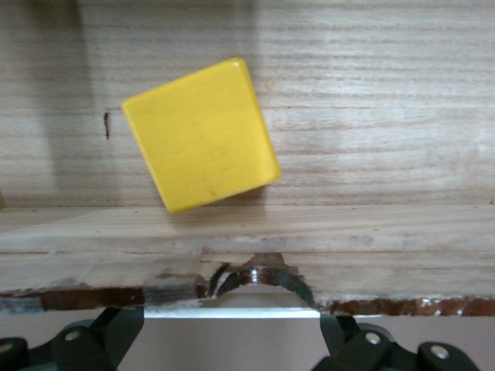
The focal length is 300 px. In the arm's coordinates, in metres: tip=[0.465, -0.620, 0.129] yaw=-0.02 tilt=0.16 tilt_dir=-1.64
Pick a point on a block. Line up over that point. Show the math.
Block: at (199, 131)
Spot straight below the gripper: (231, 302)
Error right in the picture ~ -0.009 m
Error up in the picture ~ 0.093 m
Picture right, in the arm's axes = (cos(yaw), sin(yaw)) = (cos(-0.02), sin(-0.02)) = (1.000, -0.020)
Picture up, in the arm's axes = (-sin(yaw), cos(yaw)) = (0.020, 1.000)
Move = error right * picture right + error up * picture up = -0.009 * (1.000, -0.020) + 0.093 * (0.020, 1.000) = (-0.007, 0.093) m
New position = tip + move = (0.465, -0.620) + (-0.007, 0.093) = (0.458, -0.527) m
Length of the move = sqrt((-0.007)**2 + 0.093**2) = 0.093 m
Already lined up (within 0.02 m)? 0.093 >= 0.02, so no
